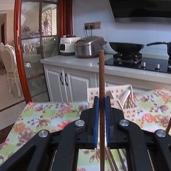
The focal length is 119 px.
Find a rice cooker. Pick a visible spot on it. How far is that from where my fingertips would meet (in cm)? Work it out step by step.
Where the fingertips would meet: at (102, 101), depth ≈ 13.1 cm
Rice cooker: at (89, 47), depth ≈ 115.3 cm
Forward = object depth - fingertip depth = 115.3 - 13.1 = 102.2 cm
Right of the fingertips ≈ -12.6 cm
Down from the fingertips ≈ -26.4 cm
Total distance = √(forward² + right² + down²) = √(102.2² + (-12.6)² + (-26.4)²) = 106.3 cm
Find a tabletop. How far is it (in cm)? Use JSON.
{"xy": [49, 117], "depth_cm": 43.7}
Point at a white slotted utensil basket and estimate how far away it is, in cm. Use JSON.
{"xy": [127, 100], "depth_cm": 39.3}
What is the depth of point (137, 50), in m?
0.929
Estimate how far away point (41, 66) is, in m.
1.456
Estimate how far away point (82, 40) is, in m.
1.180
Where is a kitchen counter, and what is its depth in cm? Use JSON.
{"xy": [74, 63], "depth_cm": 101.8}
